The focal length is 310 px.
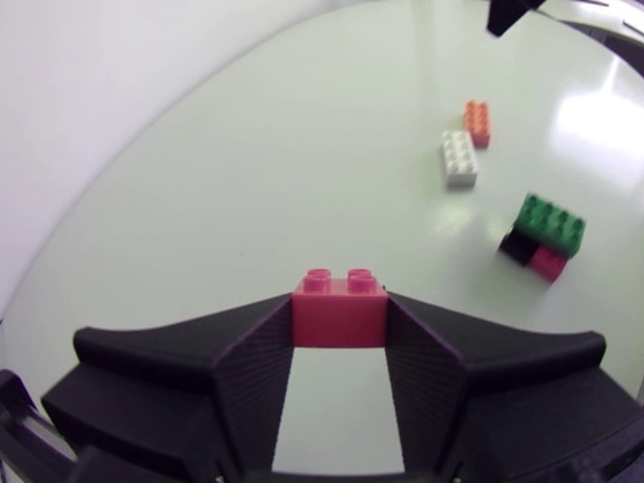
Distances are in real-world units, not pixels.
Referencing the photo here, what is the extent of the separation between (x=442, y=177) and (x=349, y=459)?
11.01 inches

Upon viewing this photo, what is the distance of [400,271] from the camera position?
0.26 m

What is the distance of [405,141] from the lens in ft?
1.11

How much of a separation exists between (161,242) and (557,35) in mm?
882

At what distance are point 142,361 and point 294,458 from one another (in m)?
0.22

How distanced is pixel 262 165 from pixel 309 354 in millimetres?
242

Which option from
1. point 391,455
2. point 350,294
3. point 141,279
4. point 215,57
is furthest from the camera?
point 215,57

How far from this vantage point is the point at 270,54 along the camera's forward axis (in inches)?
22.94

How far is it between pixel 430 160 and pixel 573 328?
23.1 cm

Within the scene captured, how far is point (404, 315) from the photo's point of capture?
0.08m

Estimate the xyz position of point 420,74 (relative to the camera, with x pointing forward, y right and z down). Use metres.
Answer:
(0.408, 0.153, -0.260)

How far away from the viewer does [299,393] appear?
0.23 metres

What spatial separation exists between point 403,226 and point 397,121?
0.16m

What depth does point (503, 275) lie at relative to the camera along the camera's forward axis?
0.756 ft

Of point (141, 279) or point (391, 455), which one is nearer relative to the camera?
point (391, 455)

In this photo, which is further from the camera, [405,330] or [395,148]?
[395,148]

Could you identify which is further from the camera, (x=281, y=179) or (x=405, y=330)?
(x=281, y=179)

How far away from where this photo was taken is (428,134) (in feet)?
1.10

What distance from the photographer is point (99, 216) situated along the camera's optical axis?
1.415 feet

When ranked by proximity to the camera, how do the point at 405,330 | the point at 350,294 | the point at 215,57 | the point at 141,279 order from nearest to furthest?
1. the point at 405,330
2. the point at 350,294
3. the point at 141,279
4. the point at 215,57

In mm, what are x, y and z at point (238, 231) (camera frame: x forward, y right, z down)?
(329, -93, -10)

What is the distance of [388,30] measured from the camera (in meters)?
0.53

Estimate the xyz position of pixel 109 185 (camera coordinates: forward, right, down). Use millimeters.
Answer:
(475, -411, -97)
